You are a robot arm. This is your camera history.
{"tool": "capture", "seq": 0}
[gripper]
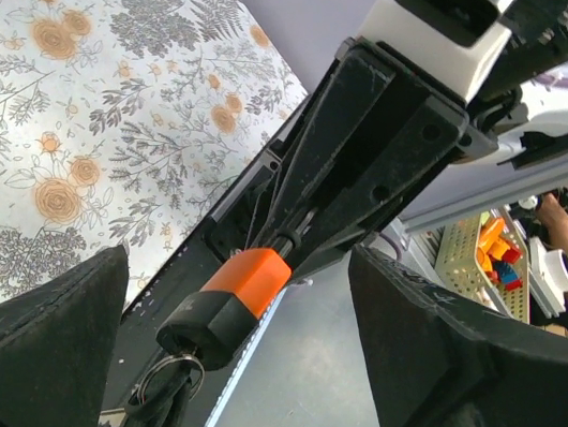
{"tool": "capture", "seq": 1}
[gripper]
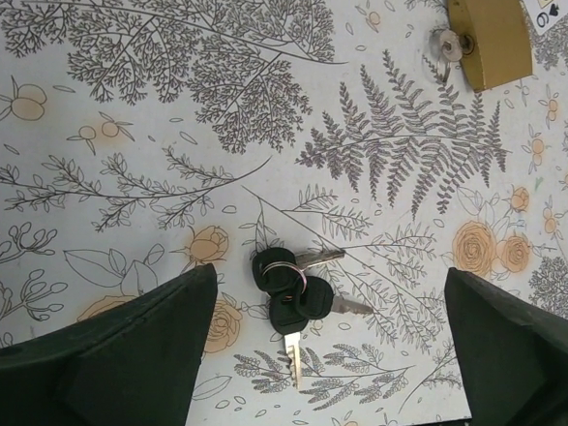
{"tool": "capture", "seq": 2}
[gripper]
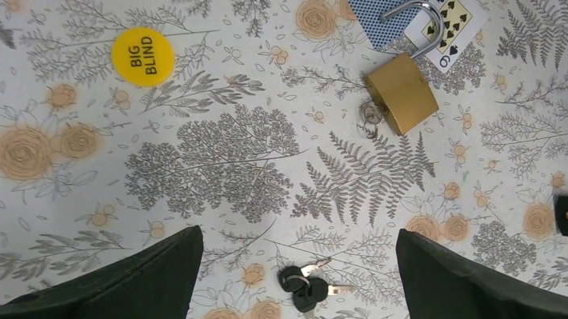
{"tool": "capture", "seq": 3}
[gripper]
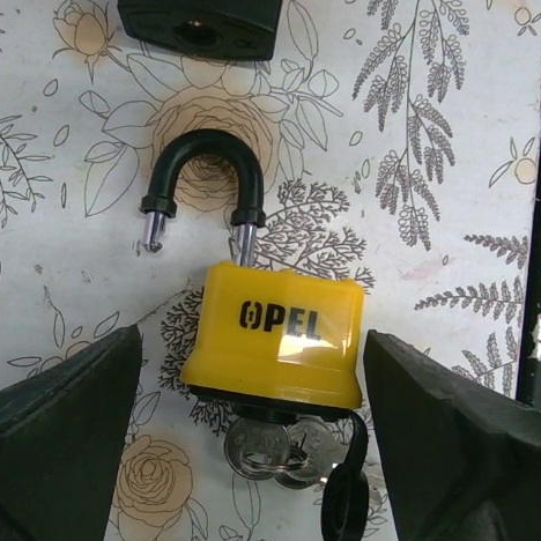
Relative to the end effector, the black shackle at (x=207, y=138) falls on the left.
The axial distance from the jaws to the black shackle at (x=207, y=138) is 4.7 cm.
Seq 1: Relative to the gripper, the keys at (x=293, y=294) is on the left.
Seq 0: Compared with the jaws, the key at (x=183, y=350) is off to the left.
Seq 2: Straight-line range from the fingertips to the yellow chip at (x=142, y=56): 24.2 cm.
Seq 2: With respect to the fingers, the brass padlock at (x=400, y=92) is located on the right.
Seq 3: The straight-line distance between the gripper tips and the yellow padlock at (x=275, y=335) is 2.1 cm.
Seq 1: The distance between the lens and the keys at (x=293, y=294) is 21.2 cm.
